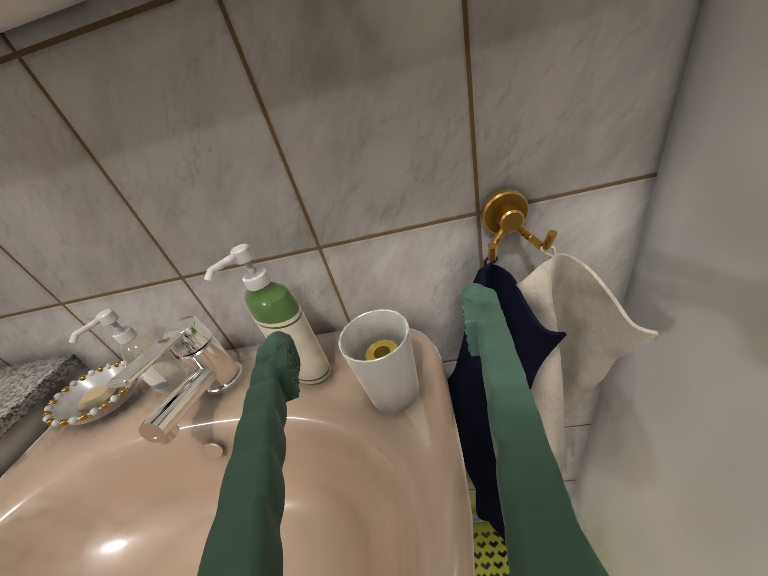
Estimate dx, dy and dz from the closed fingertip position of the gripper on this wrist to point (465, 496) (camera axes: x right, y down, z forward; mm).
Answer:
(73, 156, 88)

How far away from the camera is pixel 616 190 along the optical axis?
342mm

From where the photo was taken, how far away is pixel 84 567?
0.37 metres

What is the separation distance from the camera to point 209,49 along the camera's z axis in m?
0.27

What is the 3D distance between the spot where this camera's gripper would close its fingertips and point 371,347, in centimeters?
16.1

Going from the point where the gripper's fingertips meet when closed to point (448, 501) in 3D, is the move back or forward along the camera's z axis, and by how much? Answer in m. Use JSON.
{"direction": "forward", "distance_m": 0.080}

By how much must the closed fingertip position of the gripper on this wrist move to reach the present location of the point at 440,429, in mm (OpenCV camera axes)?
(60, 119, 131)

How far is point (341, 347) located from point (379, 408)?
90 mm

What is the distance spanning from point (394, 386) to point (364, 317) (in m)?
0.08

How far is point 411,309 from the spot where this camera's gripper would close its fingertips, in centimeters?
27.5

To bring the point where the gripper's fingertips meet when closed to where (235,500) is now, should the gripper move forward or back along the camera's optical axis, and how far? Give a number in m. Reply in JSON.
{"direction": "back", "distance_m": 0.099}

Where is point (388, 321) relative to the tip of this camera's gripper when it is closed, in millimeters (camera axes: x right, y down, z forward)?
(8, 14, 160)

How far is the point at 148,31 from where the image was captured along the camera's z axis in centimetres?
26.7

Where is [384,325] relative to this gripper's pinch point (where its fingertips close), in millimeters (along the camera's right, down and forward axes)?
(4, 20, 165)

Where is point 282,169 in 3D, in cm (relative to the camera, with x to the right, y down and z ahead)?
(-11.1, -13.0, 33.2)

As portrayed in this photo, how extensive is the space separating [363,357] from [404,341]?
8.2 centimetres

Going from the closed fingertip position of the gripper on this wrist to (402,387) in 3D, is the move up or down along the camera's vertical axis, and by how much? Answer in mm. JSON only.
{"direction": "down", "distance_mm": 78}

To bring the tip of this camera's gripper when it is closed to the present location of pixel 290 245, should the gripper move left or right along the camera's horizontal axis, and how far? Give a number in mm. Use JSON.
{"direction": "left", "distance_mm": 116}

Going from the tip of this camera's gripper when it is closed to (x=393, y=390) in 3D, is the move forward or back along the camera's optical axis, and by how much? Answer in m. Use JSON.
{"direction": "forward", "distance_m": 0.132}

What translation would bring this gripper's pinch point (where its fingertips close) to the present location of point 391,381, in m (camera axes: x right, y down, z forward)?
(0.010, 0.068, 0.122)
